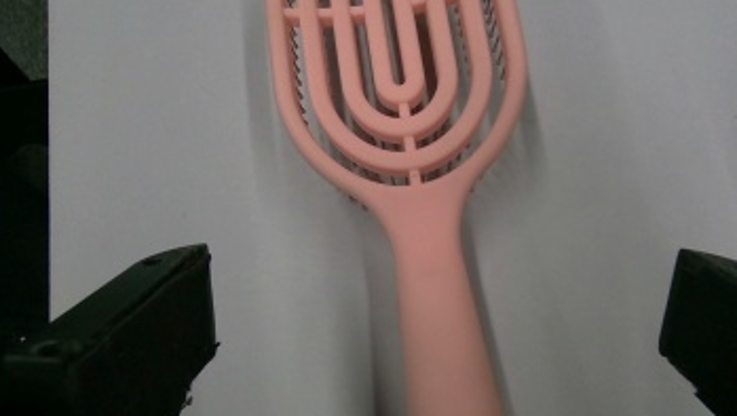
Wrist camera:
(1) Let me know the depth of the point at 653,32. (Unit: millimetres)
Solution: 173 mm.
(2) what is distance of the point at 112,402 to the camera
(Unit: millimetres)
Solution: 63 mm.
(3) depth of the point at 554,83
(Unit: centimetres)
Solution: 16.9 cm.
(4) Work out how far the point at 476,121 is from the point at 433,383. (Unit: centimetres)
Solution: 7.2 cm.
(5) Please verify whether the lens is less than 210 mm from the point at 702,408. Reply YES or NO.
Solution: YES.
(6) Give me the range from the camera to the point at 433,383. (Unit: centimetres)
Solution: 11.7 cm.
